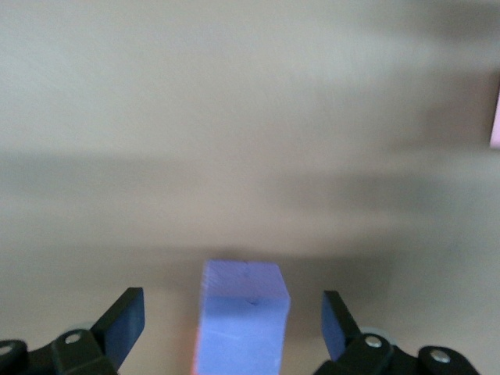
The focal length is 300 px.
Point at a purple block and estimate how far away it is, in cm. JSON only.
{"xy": [240, 320], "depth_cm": 19.1}
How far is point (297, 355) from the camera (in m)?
0.270
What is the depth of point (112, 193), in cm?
22.8
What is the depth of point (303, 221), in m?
0.244
